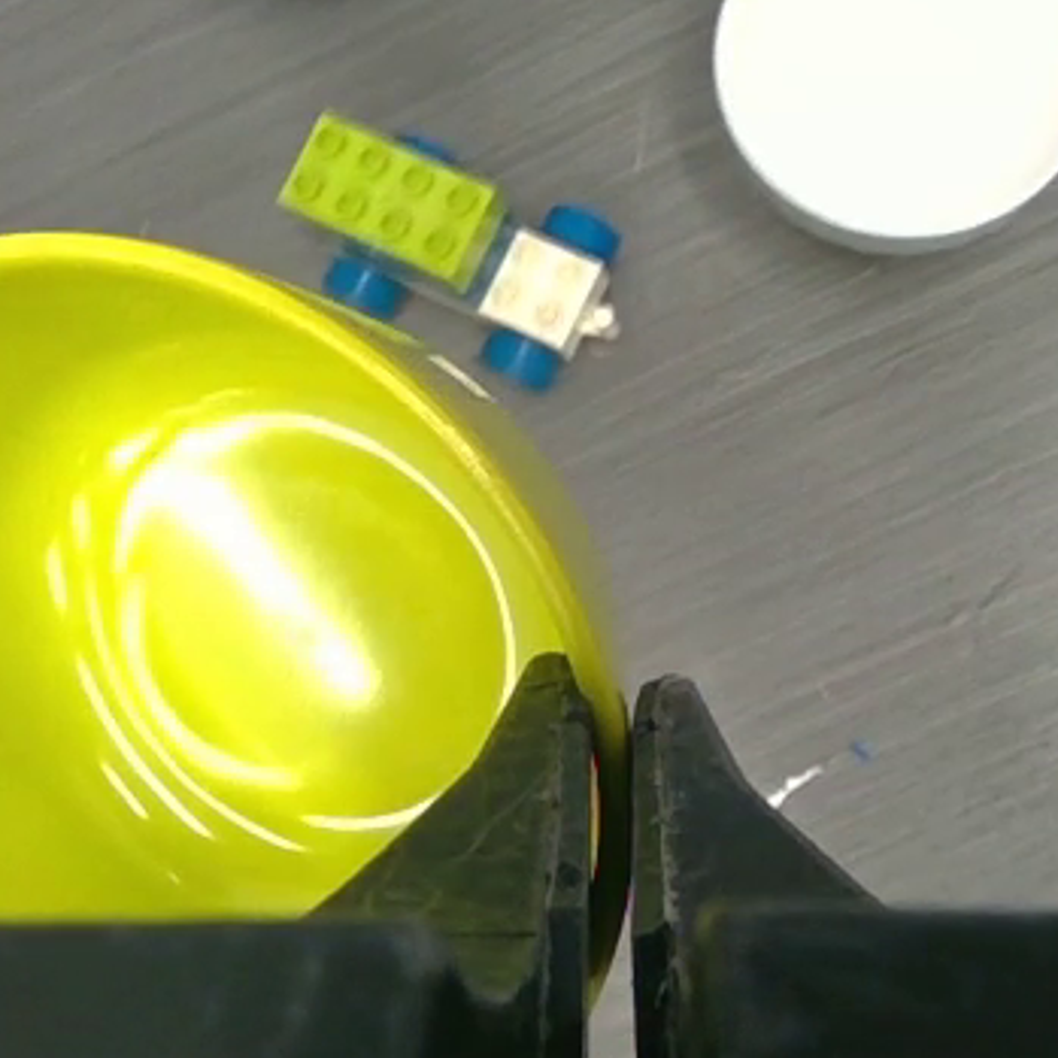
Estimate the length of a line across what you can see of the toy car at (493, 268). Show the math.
Real size: about 11.4 cm
Endpoints: (291, 176), (614, 324)
Apparent size = sqrt((614 - 291)^2 + (324 - 176)^2) = 355 px
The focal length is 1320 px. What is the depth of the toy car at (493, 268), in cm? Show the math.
Depth = focal length * real size / apparent size = 1320 * 11.4 / 355 = 42.4 cm
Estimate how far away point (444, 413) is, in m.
0.125
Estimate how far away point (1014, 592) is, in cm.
44.7
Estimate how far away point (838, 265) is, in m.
0.463
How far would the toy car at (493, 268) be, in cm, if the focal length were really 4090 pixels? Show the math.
Depth = focal length * real size / apparent size = 4090 * 11.4 / 355 = 131.3 cm
